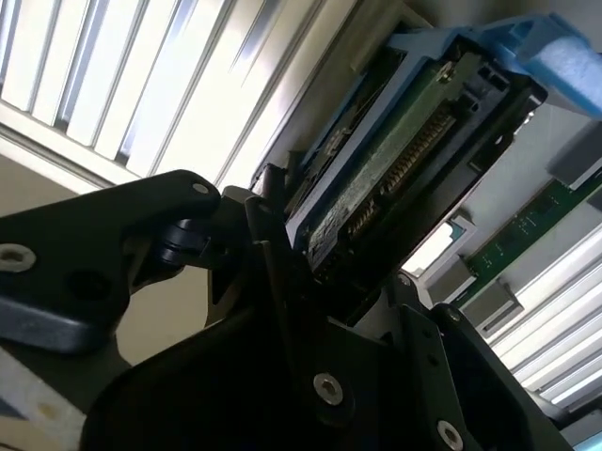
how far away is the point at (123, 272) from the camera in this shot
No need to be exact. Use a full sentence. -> From where the picture was taken, the point at (123, 272) is about 71 mm away.
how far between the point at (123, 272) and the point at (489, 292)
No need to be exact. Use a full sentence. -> The segment joining the point at (123, 272) and the point at (489, 292) has a length of 261 mm.
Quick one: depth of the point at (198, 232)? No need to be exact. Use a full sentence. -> In this image, the depth of the point at (198, 232) is roughly 104 mm.
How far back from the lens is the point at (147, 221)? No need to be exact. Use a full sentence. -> The distance from the camera to the point at (147, 221) is 87 mm.
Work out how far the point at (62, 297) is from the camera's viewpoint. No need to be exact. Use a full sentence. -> The range from the camera to the point at (62, 297) is 61 mm.
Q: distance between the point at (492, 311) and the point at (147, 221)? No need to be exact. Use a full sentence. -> The actual distance between the point at (492, 311) and the point at (147, 221) is close to 247 mm.
